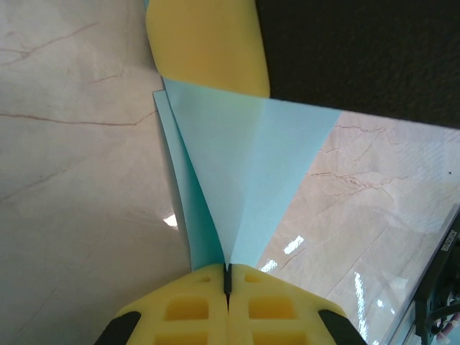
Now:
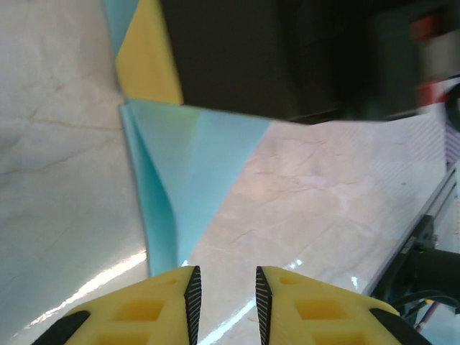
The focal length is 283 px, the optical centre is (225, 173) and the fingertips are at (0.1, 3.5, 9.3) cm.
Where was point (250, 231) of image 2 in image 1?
[302, 251]
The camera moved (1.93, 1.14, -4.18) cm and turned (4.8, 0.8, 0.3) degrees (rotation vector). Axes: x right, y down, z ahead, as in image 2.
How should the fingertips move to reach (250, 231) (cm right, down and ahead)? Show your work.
Match in image 1: (302, 251)
Lens distortion: small
Corrected for the turn = (302, 251) rotated by (-4.8, -0.8, -0.3) degrees = (300, 276)
Parallax in x = 300 - 250 = 50 px
Pixels from centre = 300 - 225 = 75 px
Depth = (focal length * move right - pixels from centre * move ahead) / parallax = (283 * 1.93 - 75 * (-4.18)) / 50 = (546.19 - (-313.5)) / 50 = 859.69 / 50 = 17.2 cm
Right of the camera = (x - centre x) * depth / focal length = (250 - 225) * 17.2 / 283 = 1.5 cm
Down from the camera = (y - centre y) * depth / focal length = (231 - 173) * 17.2 / 283 = 3.5 cm
Offset = (right, down, depth) - fingertips = (1.5, 3.5, 17.2) - (0.1, 3.5, 9.3) = (1.4, 0.0, 7.9) cm
Between the fingers? no
